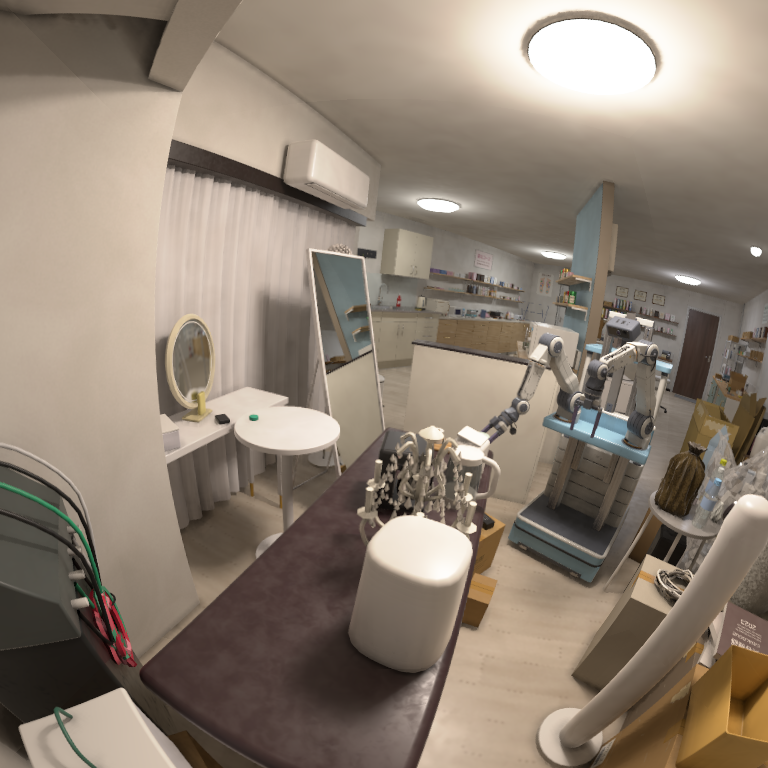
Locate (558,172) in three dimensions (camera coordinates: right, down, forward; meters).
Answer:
(1.362, -1.651, 2.276)

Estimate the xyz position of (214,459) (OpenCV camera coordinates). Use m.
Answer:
(-0.932, 0.415, 1.820)

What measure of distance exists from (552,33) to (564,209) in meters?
2.914

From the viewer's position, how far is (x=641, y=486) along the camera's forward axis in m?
2.521

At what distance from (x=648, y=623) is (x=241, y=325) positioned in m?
2.231

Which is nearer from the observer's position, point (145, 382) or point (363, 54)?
point (145, 382)

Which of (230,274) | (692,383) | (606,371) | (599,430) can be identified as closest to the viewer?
(606,371)

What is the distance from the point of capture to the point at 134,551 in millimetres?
889

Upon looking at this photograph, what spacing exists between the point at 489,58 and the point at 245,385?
209.3cm

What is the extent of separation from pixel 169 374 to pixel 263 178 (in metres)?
1.111

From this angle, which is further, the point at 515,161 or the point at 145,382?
the point at 515,161

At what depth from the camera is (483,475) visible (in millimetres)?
1426

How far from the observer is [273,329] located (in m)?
2.135

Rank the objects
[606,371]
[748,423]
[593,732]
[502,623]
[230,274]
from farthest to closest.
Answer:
[748,423] → [230,274] → [502,623] → [606,371] → [593,732]

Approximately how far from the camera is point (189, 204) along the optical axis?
4.199 feet

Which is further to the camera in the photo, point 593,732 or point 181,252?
point 181,252

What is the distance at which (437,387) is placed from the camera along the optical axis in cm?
228.9

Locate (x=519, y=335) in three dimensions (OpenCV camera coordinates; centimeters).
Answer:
(322.3, -115.4, 818.5)

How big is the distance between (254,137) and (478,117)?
4.181 ft

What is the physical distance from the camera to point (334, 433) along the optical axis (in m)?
1.394

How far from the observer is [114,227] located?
678 mm

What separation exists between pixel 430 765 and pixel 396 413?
3.170m

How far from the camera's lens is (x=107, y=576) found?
0.776m
